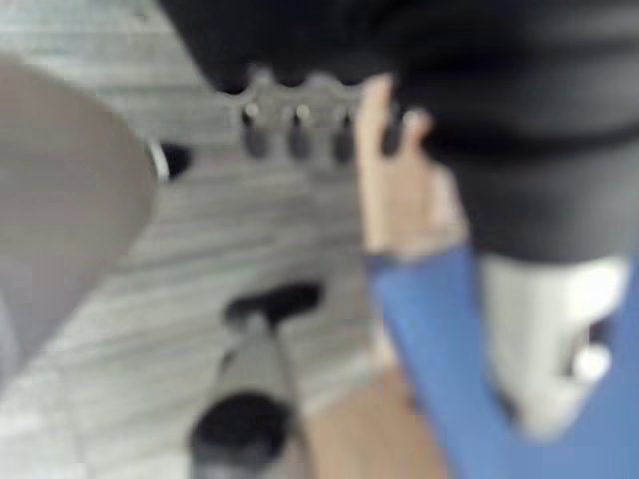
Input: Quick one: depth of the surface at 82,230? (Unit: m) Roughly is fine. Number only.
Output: 0.15
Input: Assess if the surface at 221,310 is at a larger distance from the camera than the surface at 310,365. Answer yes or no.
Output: no
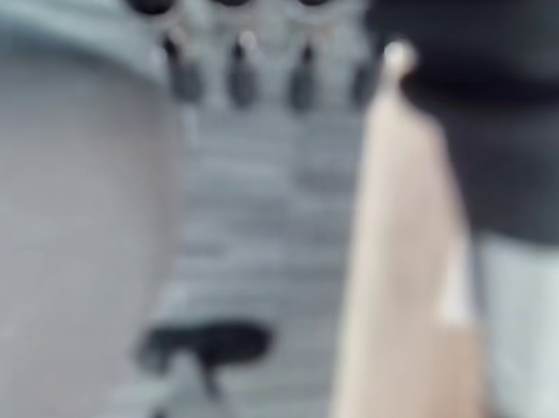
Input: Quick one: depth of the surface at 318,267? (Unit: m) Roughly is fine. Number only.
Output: 0.69
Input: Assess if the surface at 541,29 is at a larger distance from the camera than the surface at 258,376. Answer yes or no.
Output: no
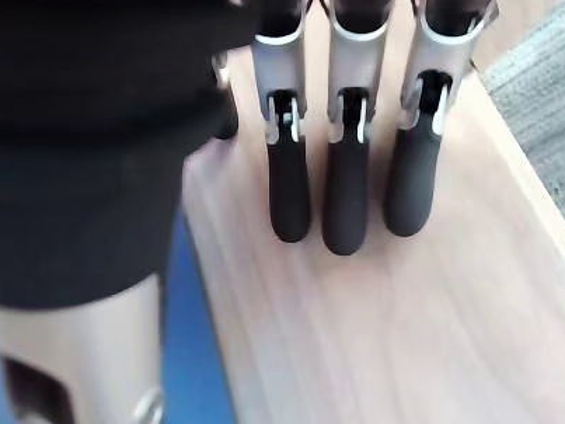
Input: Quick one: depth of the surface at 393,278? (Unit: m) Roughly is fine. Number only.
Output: 0.15
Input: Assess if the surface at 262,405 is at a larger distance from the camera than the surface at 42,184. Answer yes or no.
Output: yes
